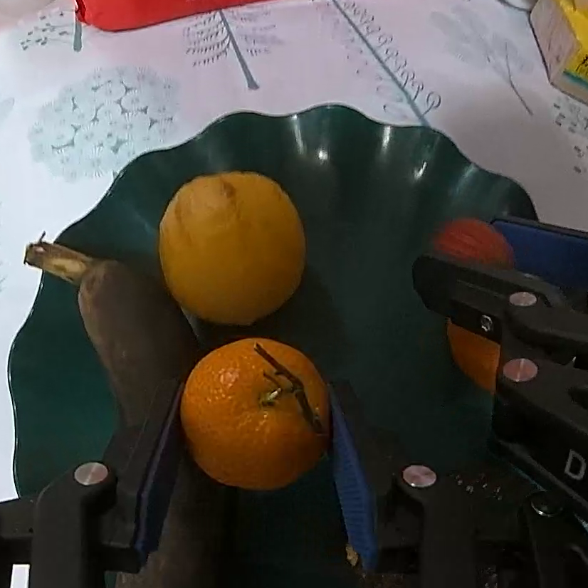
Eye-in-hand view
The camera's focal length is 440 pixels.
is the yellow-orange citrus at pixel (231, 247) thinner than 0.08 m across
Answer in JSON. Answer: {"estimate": true}
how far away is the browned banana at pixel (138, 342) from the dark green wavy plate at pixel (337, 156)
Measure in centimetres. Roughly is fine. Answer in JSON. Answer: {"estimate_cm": 12}
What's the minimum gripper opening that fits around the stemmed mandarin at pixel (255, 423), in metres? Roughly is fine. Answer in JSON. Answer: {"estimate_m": 0.04}
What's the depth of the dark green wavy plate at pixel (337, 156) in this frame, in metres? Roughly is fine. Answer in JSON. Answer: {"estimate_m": 0.19}
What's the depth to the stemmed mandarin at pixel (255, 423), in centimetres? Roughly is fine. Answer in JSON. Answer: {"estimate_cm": 9}
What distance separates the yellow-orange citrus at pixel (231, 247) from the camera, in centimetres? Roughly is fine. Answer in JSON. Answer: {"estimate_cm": 13}
